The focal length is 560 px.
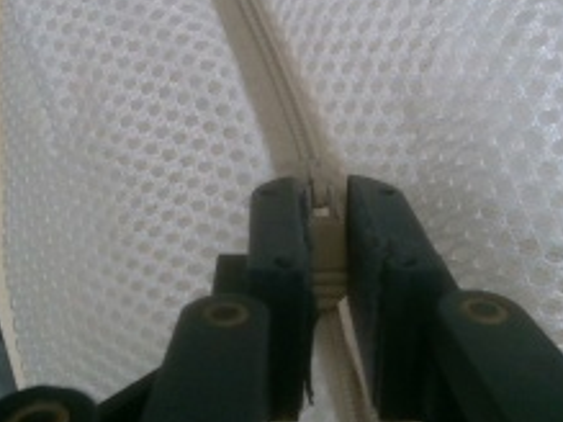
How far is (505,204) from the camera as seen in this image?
0.125 metres

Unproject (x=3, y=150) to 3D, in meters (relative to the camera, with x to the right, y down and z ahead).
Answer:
(-0.075, -0.016, 0.149)

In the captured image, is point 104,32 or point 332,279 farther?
point 104,32

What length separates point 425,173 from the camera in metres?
0.125

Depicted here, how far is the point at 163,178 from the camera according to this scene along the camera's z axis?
0.408ft

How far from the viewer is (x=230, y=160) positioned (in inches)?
4.78

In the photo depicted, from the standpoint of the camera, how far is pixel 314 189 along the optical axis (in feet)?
0.374

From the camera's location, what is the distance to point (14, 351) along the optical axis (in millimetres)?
160

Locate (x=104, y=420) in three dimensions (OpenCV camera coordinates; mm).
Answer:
(-19, 22, 61)

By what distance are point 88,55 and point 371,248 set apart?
9.1 cm

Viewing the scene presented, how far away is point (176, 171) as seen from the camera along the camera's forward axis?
4.88 inches

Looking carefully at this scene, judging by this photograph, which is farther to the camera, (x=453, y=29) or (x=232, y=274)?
(x=453, y=29)

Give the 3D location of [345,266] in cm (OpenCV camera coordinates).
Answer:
(1.1, 1.0, 9.8)

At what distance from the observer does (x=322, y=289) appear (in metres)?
0.099

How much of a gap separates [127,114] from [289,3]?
0.165 feet

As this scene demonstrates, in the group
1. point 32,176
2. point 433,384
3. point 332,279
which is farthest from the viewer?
point 32,176

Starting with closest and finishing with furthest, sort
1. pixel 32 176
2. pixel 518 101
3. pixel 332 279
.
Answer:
pixel 332 279, pixel 518 101, pixel 32 176

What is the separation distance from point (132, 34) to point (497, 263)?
0.323ft

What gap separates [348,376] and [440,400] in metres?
0.031

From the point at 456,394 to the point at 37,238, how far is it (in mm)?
122

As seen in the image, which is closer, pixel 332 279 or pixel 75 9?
pixel 332 279

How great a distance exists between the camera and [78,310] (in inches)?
5.23

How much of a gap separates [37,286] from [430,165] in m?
0.107
